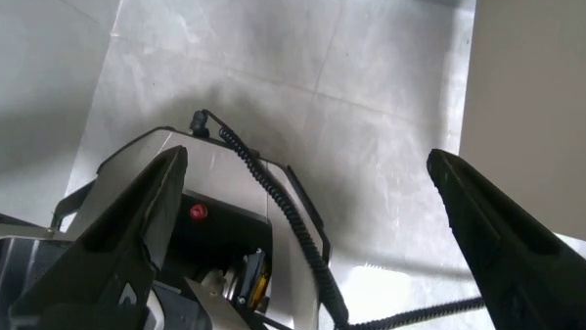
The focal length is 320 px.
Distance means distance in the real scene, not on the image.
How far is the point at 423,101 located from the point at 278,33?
38.7 cm

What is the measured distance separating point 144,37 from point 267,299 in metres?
0.740

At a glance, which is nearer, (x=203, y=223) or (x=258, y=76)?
(x=203, y=223)

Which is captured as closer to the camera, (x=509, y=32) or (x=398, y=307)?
(x=509, y=32)

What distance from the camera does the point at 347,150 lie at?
0.774m

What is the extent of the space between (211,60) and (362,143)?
0.438m

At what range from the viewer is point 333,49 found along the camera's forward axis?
784 mm

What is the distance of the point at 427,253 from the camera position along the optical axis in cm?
75.9

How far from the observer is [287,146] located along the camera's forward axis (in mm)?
795

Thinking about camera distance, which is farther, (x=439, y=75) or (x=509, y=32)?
(x=439, y=75)

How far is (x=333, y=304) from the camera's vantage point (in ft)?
1.816

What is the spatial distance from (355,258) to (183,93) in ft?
1.981

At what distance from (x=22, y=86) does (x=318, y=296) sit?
2.499ft

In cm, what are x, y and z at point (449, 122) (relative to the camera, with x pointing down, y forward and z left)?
(-9.7, 74.8, -35.9)

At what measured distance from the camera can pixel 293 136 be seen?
79.3 centimetres

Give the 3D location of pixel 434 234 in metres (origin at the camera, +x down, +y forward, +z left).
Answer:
(0.162, 0.756, -0.329)

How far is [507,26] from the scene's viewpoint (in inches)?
19.70

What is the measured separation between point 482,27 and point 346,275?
58.7 centimetres

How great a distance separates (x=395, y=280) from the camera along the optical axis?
0.770 m

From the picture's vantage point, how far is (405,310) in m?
0.769

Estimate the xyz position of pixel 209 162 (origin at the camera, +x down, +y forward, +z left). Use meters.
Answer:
(-0.005, 0.542, 0.141)
